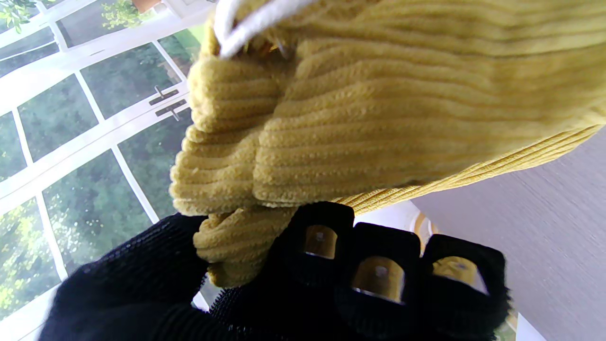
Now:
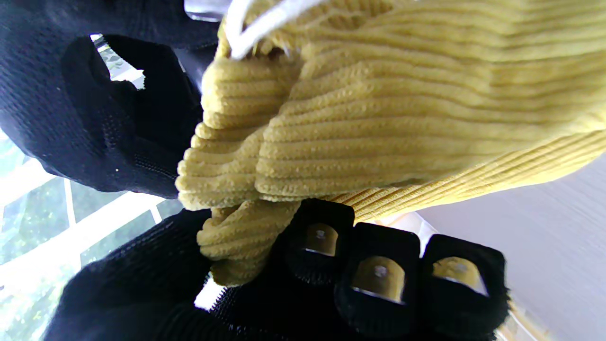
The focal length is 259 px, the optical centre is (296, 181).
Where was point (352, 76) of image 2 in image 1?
moved
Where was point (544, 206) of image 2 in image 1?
hidden
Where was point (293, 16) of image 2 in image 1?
moved
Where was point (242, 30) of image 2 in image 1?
moved
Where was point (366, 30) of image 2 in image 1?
moved
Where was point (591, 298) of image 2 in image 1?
[484, 217]
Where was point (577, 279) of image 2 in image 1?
[475, 202]
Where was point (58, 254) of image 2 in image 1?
[18, 190]
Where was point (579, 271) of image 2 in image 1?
[477, 195]
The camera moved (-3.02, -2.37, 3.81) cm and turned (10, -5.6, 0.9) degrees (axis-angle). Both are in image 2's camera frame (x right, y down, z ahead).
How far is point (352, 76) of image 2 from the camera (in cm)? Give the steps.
Match in image 1: it moved, so can't triangulate
Estimated depth ≈ 7.8 cm
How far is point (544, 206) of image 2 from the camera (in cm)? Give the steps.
Match in image 1: hidden, so can't triangulate
Estimated depth ≈ 25.8 cm
